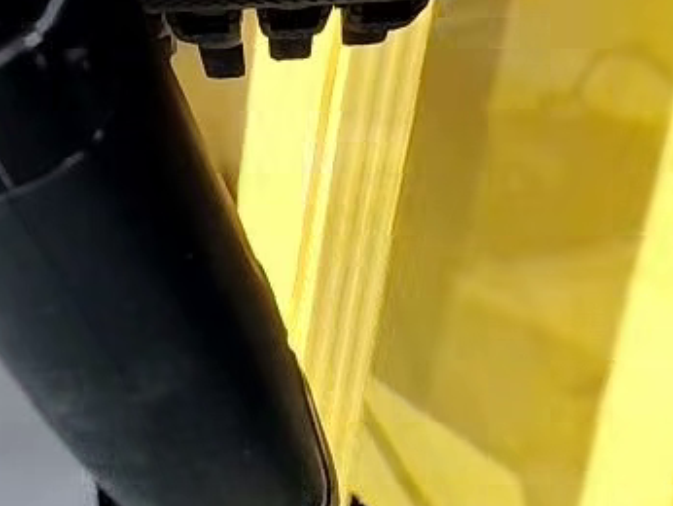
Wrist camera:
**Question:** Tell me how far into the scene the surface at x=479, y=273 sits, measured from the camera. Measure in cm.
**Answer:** 66.1 centimeters

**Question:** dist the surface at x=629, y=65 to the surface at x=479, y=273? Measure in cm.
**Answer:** 23.7 centimeters

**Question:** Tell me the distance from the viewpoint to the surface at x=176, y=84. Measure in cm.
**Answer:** 5.9 centimeters

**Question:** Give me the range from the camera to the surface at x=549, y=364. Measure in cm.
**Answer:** 58.4 centimeters

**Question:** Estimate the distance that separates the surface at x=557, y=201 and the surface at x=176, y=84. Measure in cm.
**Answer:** 56.9 centimeters

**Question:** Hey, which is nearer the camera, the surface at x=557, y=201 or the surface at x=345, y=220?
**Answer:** the surface at x=345, y=220

